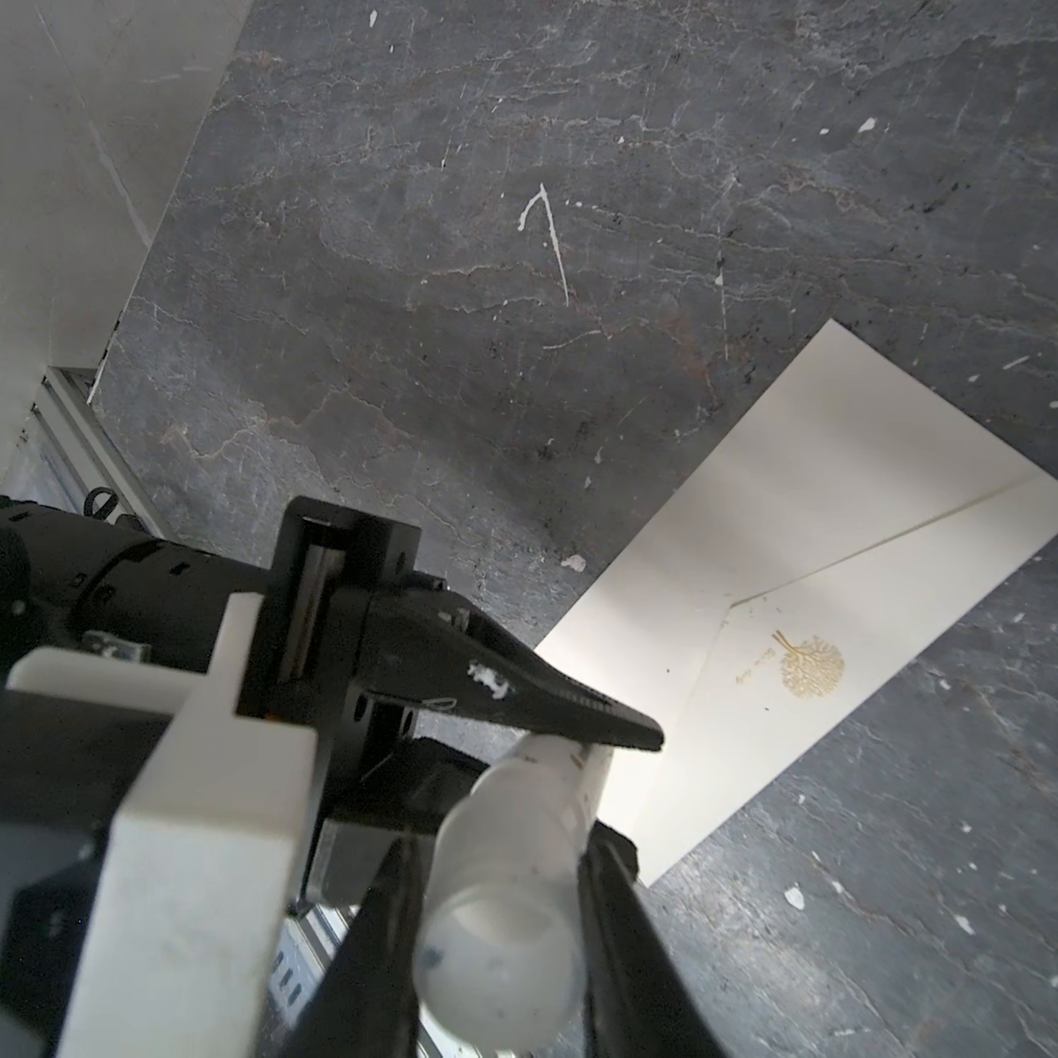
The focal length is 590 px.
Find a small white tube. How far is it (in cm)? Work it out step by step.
Location: (508, 880)
Opposite edges: (428, 882), (578, 901)
Apparent size = sqrt((578 - 428)^2 + (901 - 882)^2) = 151 px
True size ≈ 2.1 cm
Distance = focal length * true size / apparent size = 590 * 2.1 / 151 = 8.2 cm
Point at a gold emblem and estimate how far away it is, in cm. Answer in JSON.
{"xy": [809, 666], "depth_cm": 24.3}
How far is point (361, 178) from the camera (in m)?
0.398
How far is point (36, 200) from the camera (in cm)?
52.2
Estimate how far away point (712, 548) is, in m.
0.266
